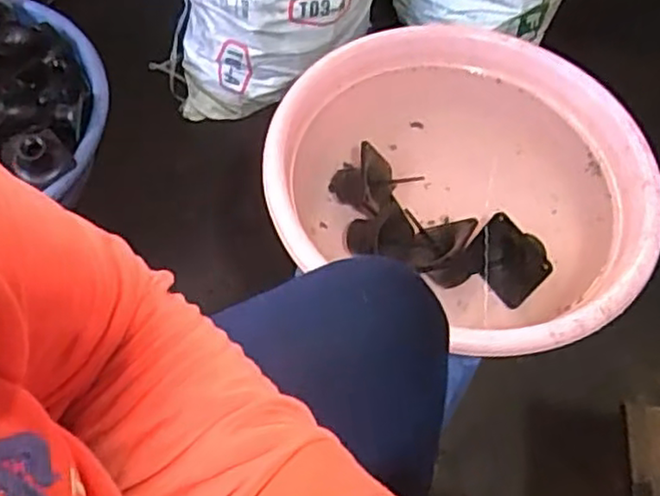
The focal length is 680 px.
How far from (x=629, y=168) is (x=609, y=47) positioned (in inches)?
39.14

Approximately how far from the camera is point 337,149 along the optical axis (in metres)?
0.86

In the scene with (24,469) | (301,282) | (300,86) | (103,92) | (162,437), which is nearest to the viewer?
(24,469)

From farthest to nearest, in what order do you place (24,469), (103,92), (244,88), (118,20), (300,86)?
(118,20) → (244,88) → (103,92) → (300,86) → (24,469)

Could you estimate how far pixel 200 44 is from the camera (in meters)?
1.38

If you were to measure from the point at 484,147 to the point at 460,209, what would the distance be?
0.281 ft

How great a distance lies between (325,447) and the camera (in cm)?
30.0

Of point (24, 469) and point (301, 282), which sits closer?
point (24, 469)

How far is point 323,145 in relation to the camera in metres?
0.84

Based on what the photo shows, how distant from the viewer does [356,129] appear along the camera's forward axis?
88.1 centimetres

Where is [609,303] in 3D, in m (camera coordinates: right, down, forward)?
(0.273, 0.054, 0.682)

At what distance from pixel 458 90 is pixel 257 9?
1.724ft

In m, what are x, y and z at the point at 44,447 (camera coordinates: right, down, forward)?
(-0.086, 0.060, 0.204)

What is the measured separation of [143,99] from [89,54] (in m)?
0.33

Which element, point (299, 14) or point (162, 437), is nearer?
point (162, 437)

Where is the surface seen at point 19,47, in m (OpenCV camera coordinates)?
(-0.579, -0.374, 1.236)

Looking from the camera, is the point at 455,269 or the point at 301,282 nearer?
the point at 301,282

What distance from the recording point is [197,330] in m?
0.33

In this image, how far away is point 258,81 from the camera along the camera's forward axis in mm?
1397

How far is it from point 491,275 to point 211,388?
0.55m

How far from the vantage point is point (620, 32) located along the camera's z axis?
163.4 centimetres

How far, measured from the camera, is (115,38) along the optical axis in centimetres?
158.6

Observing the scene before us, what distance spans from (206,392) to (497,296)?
55.1cm
